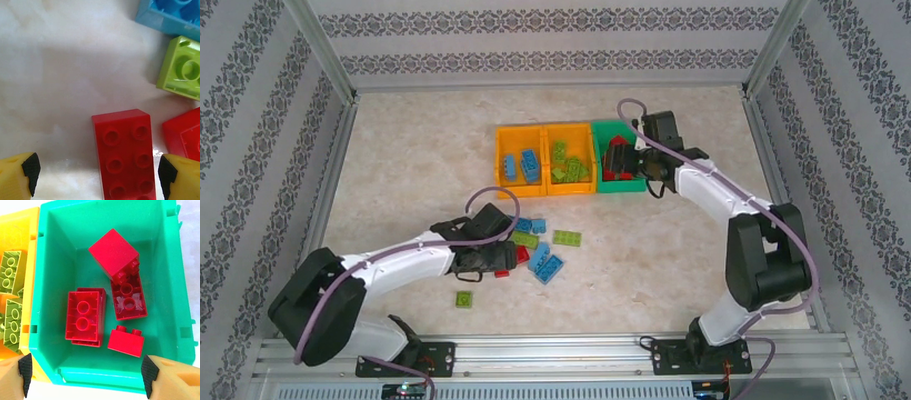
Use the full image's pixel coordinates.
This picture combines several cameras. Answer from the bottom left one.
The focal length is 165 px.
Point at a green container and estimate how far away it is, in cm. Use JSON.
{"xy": [56, 250], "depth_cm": 16.9}
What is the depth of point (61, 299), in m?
0.176
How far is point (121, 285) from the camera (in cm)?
17.4
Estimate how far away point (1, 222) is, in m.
0.178
